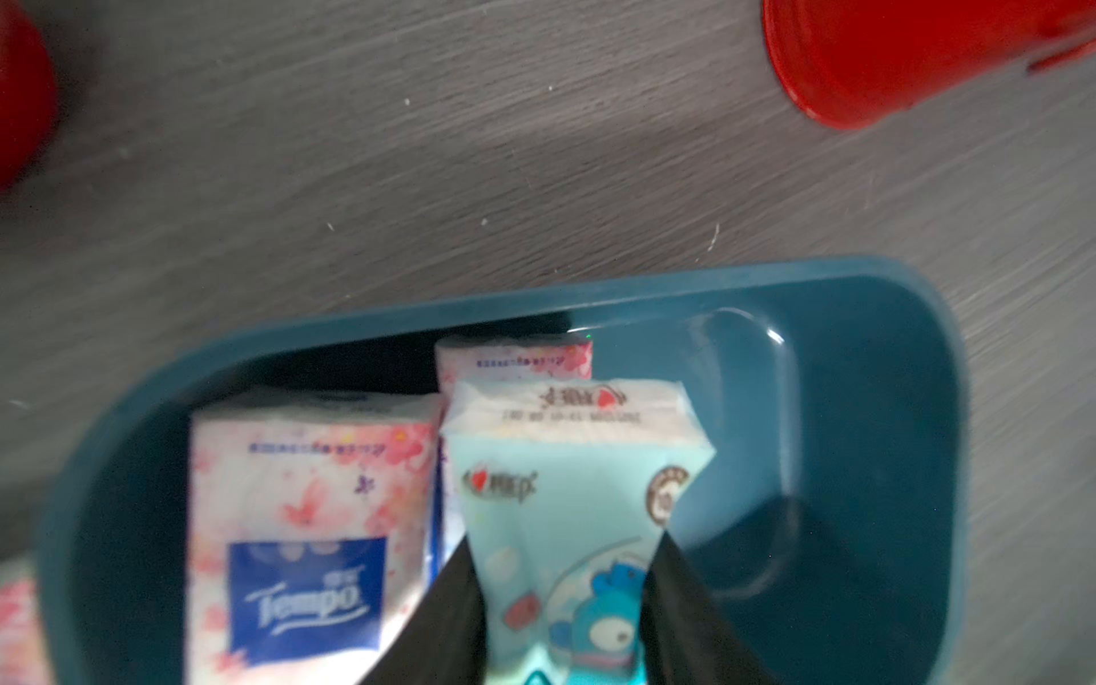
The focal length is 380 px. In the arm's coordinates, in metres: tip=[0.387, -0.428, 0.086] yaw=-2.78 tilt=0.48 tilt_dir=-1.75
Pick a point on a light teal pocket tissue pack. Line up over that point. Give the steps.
Light teal pocket tissue pack: pixel (576, 458)
Going straight down, the gripper lands at: (556, 547)
Error right in the picture ≈ -0.004 m
Error up in the picture ≈ 0.032 m
Picture right, in the arm's axes = (cos(yaw), sin(yaw)) = (cos(-2.78), sin(-2.78)) = (-0.935, -0.354)
Picture up, in the arm's axes = (-sin(yaw), cos(yaw)) = (0.354, -0.935)
Move = error right × picture right + error up × picture up = -0.004 × (-0.935, -0.354) + 0.032 × (0.354, -0.935) = (0.015, -0.029) m
Goal = tip + move = (0.387, -0.428) + (0.015, -0.029) = (0.402, -0.457) m
Length of the move = √(0.015² + (-0.029)²) = 0.033 m
Already lined up (within 0.02 m)? 0.033 ≥ 0.02, so no
